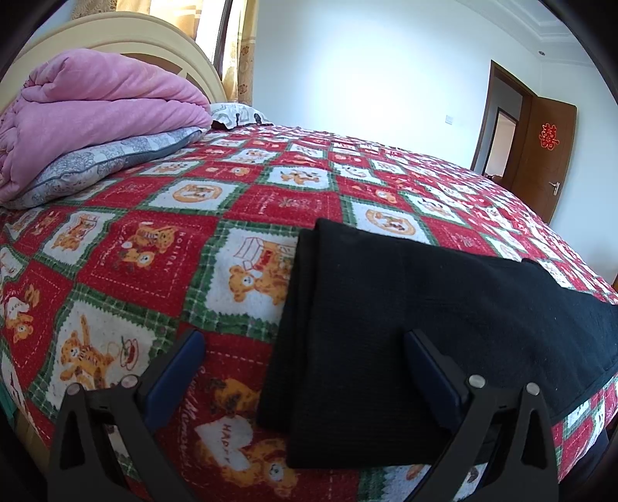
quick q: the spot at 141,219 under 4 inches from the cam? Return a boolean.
False
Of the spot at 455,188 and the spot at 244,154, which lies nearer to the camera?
The spot at 244,154.
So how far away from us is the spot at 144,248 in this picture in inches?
Approx. 5.6 inches.
